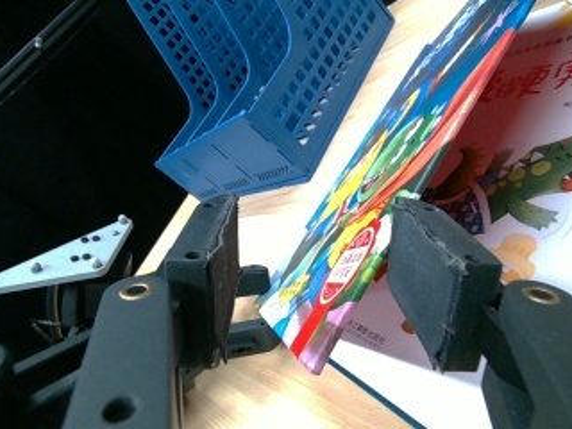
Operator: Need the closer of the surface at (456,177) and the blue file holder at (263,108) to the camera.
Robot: surface at (456,177)
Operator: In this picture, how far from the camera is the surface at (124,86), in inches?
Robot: 46.2
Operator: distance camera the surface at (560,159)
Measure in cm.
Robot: 19.9
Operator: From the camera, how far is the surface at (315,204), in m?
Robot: 0.352
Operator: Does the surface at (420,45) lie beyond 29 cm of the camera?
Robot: yep
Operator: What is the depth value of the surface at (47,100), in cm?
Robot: 105.4
